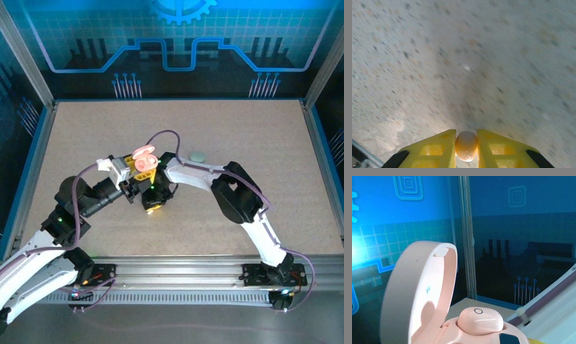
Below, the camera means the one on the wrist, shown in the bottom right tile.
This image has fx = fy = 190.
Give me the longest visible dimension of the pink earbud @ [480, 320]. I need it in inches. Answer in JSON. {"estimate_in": 0.8}
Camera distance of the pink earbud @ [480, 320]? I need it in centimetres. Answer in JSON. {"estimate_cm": 8.0}
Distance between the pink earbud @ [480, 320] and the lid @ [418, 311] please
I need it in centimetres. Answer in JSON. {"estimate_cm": 2.6}
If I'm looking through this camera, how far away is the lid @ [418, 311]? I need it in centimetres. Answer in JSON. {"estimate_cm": 7.2}
